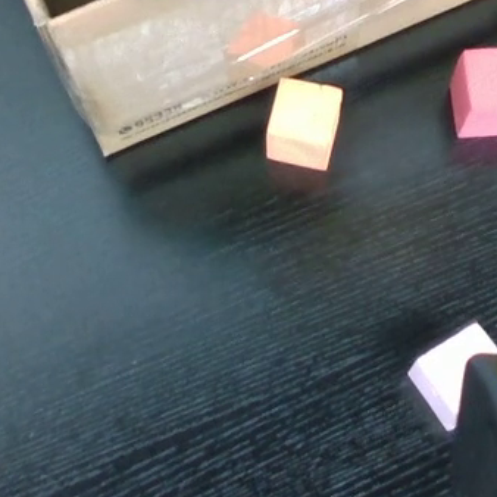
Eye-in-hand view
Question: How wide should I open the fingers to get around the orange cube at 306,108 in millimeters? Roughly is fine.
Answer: 37 mm

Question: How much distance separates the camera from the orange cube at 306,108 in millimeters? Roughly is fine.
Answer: 502 mm

